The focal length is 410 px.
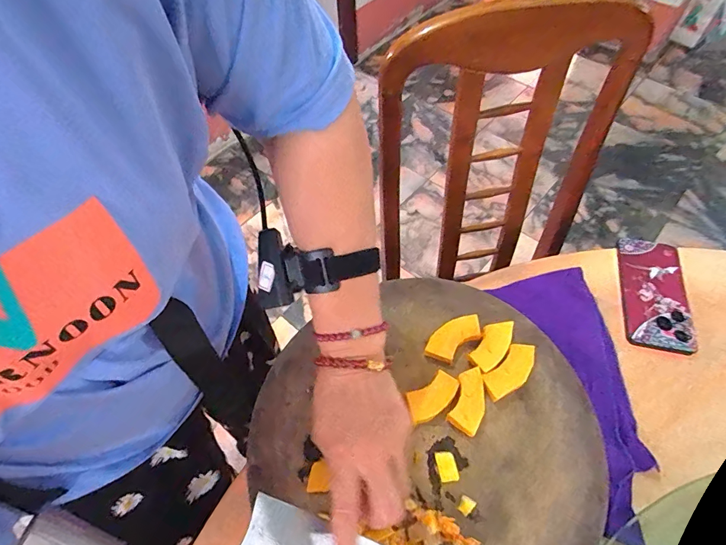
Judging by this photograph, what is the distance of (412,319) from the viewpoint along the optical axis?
49.7cm

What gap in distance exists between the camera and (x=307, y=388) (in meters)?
0.452

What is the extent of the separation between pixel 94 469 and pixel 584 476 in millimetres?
448

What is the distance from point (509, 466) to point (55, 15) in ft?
1.514

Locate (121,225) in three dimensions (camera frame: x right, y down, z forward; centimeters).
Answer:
(-11.5, -2.2, 19.6)

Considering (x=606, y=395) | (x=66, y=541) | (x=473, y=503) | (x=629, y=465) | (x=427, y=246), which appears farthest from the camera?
(x=427, y=246)

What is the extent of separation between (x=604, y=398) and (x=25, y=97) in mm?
559

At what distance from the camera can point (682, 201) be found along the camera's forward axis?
1.548 metres

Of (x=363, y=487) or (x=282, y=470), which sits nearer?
(x=363, y=487)

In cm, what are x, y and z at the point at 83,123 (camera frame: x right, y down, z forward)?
(-11.2, -5.9, 16.5)

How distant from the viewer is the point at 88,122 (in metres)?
0.167

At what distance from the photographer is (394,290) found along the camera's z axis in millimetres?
516

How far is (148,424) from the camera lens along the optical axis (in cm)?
36.7

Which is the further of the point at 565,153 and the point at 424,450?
the point at 565,153

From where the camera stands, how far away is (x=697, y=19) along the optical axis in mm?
1965

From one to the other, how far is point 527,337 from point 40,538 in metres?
0.456

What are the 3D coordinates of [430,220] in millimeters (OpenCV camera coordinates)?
(252, -195, 1531)

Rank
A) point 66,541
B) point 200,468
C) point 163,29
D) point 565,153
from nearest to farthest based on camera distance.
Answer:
point 163,29, point 66,541, point 200,468, point 565,153

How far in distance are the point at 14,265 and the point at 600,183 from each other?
5.901 ft

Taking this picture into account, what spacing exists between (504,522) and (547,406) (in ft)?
0.404

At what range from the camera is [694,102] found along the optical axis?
1.835 meters

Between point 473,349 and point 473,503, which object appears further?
point 473,349

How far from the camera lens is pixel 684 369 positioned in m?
0.496
